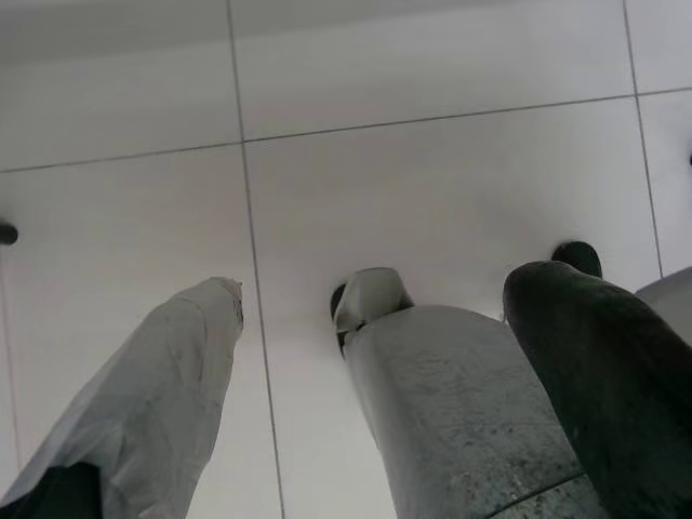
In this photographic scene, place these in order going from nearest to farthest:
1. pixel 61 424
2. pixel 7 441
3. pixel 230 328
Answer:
pixel 61 424 → pixel 230 328 → pixel 7 441

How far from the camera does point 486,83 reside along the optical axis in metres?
0.603

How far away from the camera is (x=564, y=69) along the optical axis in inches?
23.85

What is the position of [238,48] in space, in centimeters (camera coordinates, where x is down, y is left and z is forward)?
(-28.6, 15.9, 60.7)

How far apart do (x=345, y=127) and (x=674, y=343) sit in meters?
0.570

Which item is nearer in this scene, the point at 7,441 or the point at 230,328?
the point at 230,328

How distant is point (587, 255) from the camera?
602mm

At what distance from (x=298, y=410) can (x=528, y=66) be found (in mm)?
558

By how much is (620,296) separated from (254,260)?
1.810 ft

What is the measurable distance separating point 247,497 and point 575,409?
61.3 cm

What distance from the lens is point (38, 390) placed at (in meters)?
0.584

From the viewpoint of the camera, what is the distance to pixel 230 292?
0.094 metres

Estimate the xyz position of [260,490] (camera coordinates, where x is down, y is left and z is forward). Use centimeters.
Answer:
(31.1, 12.5, 58.4)

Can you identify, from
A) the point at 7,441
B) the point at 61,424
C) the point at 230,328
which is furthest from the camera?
the point at 7,441

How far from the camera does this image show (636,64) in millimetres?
606

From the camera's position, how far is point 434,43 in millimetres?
604

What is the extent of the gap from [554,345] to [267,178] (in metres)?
0.551

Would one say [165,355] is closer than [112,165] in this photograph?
Yes

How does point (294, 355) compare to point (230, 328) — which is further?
point (294, 355)

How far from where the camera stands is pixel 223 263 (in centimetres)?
59.6

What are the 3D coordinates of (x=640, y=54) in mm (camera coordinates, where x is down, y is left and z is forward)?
(-275, -391, 607)

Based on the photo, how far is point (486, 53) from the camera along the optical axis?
0.604m

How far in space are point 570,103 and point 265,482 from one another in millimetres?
657
